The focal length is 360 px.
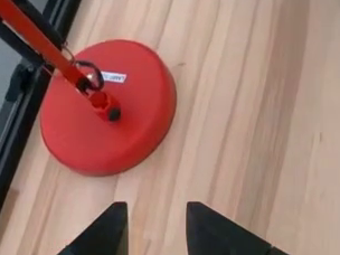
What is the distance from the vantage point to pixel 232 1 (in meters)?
0.391

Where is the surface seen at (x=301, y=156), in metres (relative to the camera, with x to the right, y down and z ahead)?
(0.103, 0.023, 0.302)

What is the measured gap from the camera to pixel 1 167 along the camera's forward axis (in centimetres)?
38.1

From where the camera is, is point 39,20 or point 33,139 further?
point 33,139

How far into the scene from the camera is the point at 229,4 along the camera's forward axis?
0.390 meters

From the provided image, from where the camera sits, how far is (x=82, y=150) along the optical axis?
13.43 inches

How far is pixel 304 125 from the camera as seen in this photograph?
0.311 metres

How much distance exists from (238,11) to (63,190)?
25.3 centimetres

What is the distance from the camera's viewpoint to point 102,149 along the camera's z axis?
0.335 metres

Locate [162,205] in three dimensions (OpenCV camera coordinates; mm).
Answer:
(-7, 69, 319)

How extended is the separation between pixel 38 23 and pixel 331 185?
0.248m

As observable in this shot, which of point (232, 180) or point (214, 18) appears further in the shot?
point (214, 18)

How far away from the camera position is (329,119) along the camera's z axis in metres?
0.308

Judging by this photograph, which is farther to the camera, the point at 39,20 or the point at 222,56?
the point at 222,56

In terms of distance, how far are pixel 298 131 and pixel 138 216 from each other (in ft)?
0.504

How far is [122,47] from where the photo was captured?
0.378 m

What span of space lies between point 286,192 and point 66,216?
20.4 centimetres

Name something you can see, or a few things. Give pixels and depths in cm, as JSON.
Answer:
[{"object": "red lamp", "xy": [105, 104], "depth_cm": 32.9}]
